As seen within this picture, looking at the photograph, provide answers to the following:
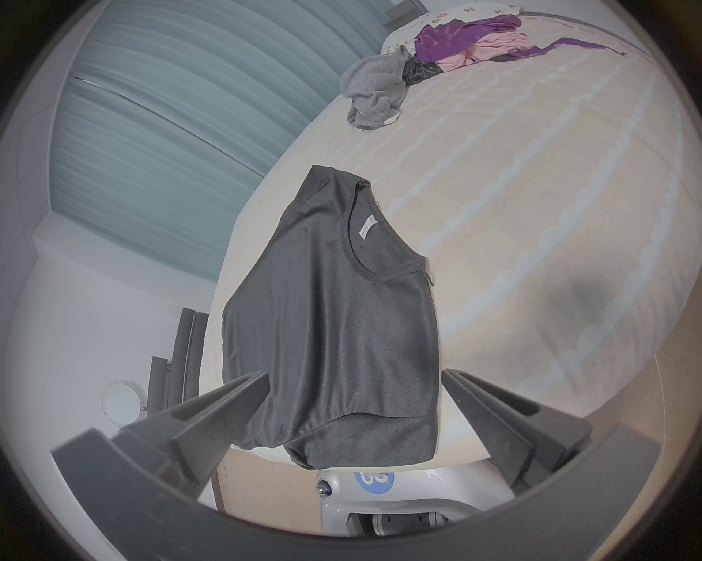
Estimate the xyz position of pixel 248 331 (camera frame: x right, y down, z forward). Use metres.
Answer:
(-0.233, 0.115, 0.394)

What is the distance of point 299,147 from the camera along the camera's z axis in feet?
2.534

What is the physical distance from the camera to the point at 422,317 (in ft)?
0.510

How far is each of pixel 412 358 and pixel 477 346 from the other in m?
0.053

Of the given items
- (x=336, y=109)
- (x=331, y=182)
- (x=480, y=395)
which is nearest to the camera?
(x=480, y=395)

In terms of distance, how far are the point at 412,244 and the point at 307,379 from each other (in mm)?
192

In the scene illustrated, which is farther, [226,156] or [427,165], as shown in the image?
[226,156]

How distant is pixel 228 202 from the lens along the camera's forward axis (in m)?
1.474

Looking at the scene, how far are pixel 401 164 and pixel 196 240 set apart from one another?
88.82 inches

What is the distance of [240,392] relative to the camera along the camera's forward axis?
0.065 meters

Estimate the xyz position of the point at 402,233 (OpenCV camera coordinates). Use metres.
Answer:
(0.059, -0.053, 0.207)

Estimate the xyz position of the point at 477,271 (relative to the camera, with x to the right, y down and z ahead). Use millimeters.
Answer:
(106, -8, 140)

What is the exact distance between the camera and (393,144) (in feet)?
0.897

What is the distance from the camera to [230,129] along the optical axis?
1014mm

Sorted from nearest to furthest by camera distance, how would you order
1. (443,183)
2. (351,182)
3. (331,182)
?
(443,183) < (351,182) < (331,182)

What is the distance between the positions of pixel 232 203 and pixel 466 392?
1.981 metres

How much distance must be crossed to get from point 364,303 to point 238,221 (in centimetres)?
134.9

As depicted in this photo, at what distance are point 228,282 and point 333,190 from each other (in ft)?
2.069

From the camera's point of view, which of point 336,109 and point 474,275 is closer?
point 474,275

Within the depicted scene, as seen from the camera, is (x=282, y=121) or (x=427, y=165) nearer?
(x=427, y=165)

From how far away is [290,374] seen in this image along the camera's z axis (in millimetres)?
245

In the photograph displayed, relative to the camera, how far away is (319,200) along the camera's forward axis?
356 millimetres

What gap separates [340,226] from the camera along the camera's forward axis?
0.282 metres
